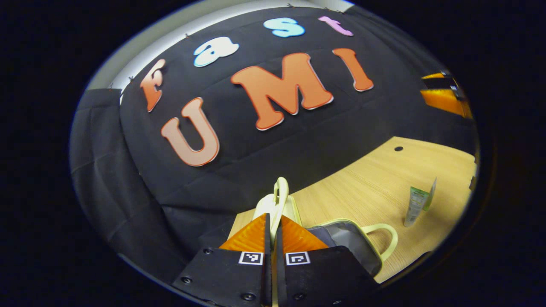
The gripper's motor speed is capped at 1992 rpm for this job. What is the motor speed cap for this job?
1992 rpm
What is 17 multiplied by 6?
102
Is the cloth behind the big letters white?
No, it's black.
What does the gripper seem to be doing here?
It seems to be gripping or reaching for the pale yellow handle of a dark bag-like item on the table.
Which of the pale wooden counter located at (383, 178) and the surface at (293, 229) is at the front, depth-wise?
The surface at (293, 229)
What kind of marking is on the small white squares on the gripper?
They carry black, blocky square patterns like printed tracking markers.
